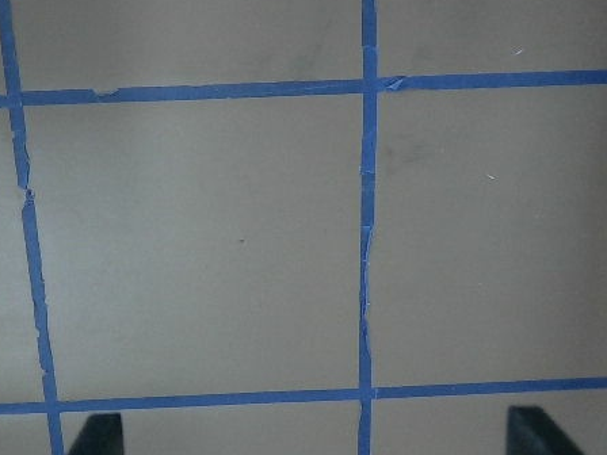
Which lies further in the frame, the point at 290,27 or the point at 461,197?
the point at 461,197

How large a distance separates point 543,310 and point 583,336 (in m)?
0.039

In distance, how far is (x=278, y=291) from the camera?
468mm

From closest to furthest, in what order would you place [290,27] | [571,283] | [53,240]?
1. [290,27]
2. [53,240]
3. [571,283]

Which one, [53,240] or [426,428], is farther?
[426,428]

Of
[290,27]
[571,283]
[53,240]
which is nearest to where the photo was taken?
[290,27]

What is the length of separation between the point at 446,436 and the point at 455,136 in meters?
0.241

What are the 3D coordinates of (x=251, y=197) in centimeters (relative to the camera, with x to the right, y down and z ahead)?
(-3.7, -2.2, 44.5)

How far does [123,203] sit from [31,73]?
0.107 meters

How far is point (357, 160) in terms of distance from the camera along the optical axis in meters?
0.444

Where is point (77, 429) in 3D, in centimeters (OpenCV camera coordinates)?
(-17.5, 15.8, 48.7)

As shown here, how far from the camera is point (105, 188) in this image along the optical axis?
43.4cm

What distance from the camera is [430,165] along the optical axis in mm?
450

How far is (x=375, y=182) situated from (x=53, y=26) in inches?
9.57

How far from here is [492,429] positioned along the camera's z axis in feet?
1.698

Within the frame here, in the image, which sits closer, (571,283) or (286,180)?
(286,180)

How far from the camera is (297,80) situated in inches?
16.71

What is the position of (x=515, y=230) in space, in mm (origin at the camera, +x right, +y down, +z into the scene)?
(154, 2, 470)

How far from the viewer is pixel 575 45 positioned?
0.434 meters

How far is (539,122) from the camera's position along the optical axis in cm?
44.8

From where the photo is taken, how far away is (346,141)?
1.442 ft

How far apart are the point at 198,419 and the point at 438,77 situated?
0.312 m

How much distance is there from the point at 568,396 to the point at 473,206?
17.8 centimetres
